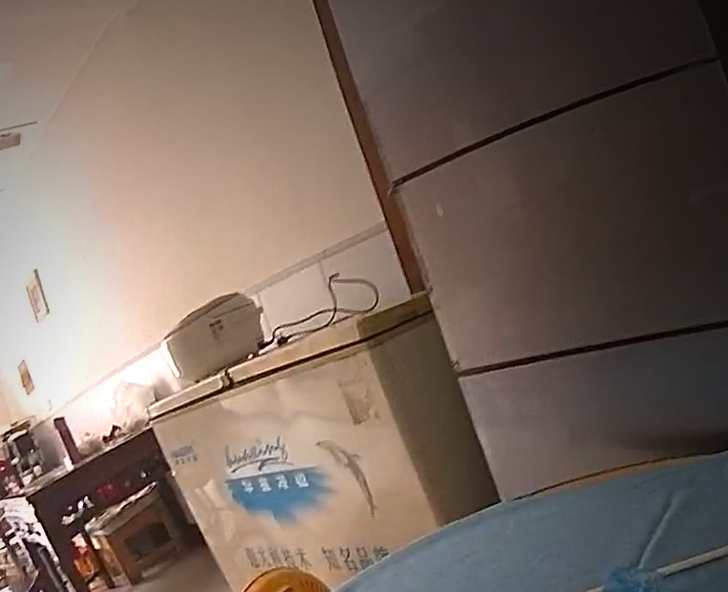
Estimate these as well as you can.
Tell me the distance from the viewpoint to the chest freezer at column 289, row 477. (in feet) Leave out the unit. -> 5.2
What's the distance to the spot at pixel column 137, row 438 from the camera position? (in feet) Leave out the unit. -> 8.6
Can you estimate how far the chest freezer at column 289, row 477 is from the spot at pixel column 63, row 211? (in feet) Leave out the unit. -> 9.5
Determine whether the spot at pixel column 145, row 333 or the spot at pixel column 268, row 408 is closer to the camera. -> spot at pixel column 268, row 408
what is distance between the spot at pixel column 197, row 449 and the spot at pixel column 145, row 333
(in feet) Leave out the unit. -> 5.1
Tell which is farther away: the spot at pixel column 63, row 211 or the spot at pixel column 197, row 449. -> spot at pixel column 63, row 211
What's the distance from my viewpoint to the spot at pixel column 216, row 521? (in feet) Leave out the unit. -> 6.3
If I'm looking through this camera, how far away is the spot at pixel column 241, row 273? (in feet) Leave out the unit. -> 8.5
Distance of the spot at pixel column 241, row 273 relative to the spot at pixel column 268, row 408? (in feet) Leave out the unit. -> 3.6
